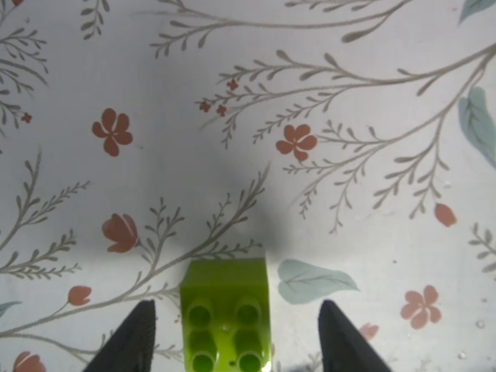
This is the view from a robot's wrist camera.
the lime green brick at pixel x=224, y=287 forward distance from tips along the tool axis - 0.006 m
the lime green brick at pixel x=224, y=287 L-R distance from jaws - left 0.003 m
